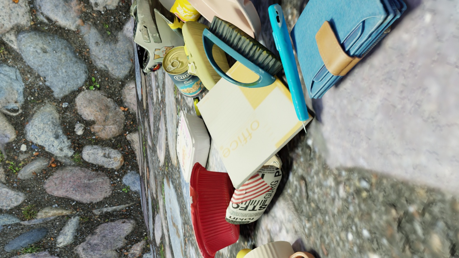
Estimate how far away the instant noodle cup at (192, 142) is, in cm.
89.9
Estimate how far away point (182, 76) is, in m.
0.738
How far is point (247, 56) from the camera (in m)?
0.464
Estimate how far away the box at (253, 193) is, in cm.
54.0
